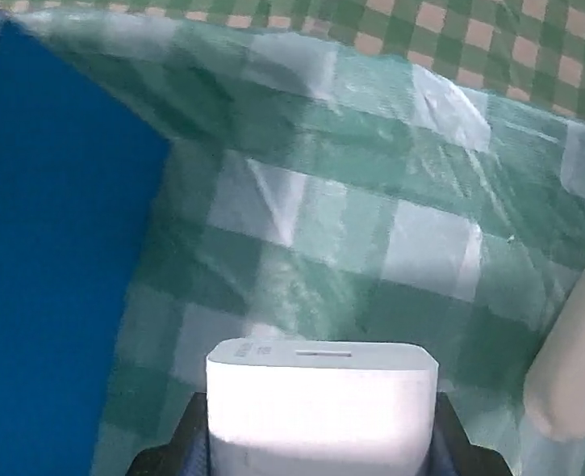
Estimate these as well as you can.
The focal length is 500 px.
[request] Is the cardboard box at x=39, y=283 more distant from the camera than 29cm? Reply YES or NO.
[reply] NO
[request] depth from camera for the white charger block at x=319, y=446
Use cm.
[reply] Roughly 9cm
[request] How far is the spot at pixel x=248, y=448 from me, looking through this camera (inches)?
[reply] Roughly 4in
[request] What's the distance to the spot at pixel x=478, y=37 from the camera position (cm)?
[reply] Roughly 52cm
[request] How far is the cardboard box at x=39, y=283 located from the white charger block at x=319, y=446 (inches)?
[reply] Roughly 3in
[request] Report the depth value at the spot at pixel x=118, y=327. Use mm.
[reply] Roughly 185mm
